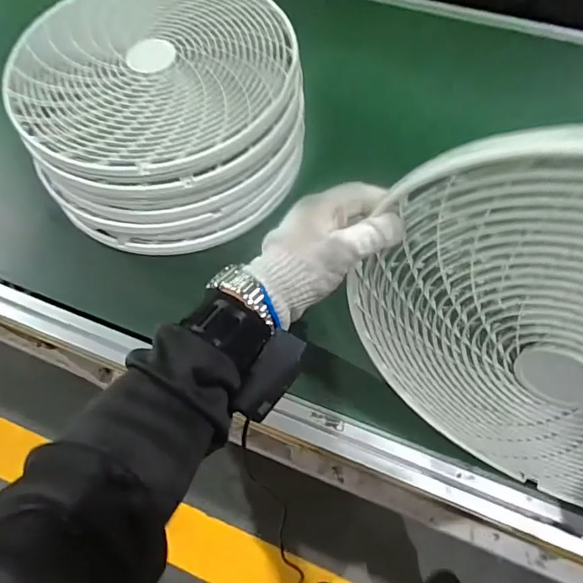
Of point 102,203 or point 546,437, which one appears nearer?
point 546,437

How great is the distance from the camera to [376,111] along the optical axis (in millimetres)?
883

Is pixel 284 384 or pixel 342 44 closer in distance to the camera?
pixel 284 384

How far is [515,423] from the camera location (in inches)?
17.93

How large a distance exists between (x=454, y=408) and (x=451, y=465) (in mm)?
85

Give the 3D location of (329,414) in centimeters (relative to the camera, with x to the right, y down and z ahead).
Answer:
(4.8, 15.6, 57.9)

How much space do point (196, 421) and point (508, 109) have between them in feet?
2.694

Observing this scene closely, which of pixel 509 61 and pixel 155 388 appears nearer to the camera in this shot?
pixel 155 388

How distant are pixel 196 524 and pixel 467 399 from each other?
1.038 metres

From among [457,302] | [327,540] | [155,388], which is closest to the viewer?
[155,388]

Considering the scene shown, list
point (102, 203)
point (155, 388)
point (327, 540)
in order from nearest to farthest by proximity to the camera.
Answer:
point (155, 388), point (102, 203), point (327, 540)

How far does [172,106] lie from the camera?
644mm

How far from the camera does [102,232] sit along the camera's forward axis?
718mm

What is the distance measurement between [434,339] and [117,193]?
44.3 centimetres

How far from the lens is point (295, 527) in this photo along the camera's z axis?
3.996 feet

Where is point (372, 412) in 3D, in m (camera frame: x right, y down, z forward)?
(0.102, 0.152, 0.574)

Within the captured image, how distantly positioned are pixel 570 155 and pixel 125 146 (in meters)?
0.523

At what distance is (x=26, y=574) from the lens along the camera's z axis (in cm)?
21.7

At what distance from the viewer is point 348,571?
1167 millimetres

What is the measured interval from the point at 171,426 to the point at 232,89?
1.628 feet

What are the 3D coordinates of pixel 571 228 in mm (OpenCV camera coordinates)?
(174, -38, 289)

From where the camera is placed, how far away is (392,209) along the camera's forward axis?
36.9cm

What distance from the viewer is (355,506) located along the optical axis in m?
1.216
